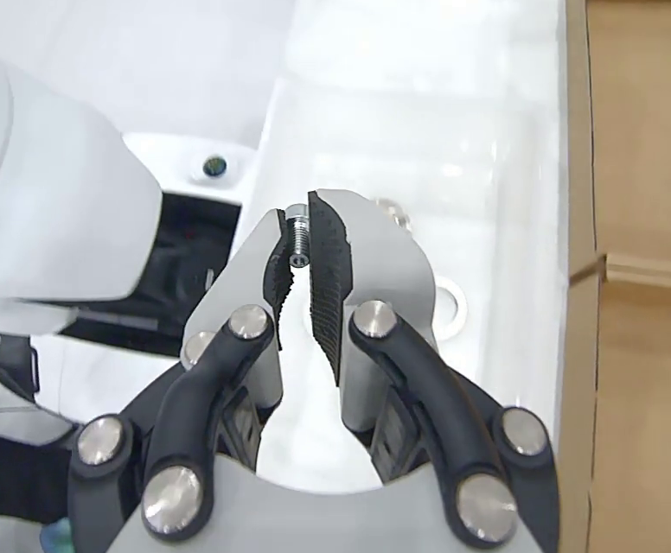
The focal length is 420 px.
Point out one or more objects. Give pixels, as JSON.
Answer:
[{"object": "small silver bolt", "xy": [295, 235]}]

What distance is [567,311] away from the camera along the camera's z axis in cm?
32.5

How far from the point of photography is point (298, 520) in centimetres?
6.1

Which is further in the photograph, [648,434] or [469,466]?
[648,434]

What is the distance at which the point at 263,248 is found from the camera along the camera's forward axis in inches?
4.39

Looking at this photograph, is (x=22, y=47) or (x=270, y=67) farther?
(x=22, y=47)

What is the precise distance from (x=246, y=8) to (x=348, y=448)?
1.449 meters

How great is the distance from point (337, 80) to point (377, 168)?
0.111m

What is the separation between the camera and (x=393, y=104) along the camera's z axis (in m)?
0.392

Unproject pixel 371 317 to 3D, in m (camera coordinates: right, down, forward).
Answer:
(0.007, 0.009, 0.089)

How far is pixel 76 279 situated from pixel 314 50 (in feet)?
1.071

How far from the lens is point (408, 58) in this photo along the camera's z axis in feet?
1.307

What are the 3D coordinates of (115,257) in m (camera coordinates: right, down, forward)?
(-0.215, -0.017, 0.401)

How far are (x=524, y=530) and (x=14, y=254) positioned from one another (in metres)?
0.378

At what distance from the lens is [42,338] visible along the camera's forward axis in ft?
2.595

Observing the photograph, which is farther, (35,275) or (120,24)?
(120,24)

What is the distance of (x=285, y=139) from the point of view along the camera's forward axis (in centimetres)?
40.6

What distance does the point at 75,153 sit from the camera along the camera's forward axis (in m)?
0.332
